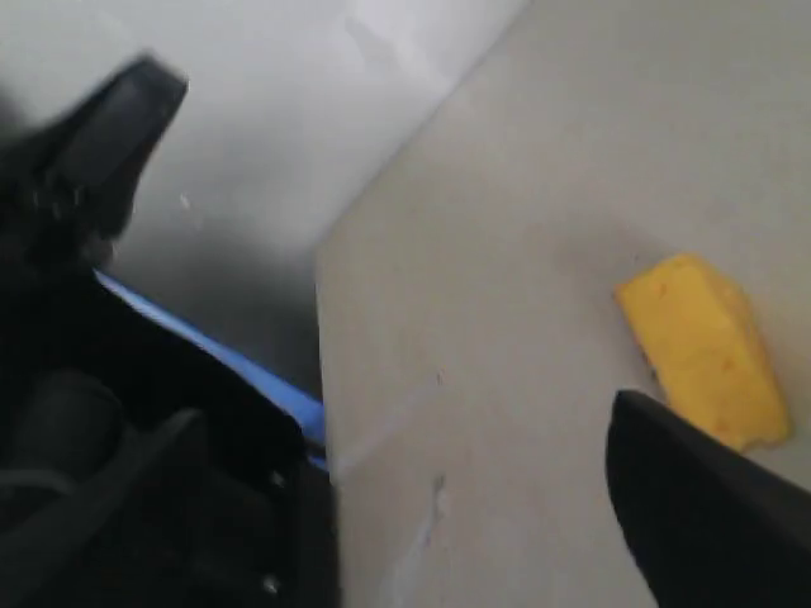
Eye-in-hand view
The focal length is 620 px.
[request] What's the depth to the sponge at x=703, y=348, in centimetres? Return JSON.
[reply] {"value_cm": 21.4}
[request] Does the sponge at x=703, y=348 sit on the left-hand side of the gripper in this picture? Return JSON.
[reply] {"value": false}
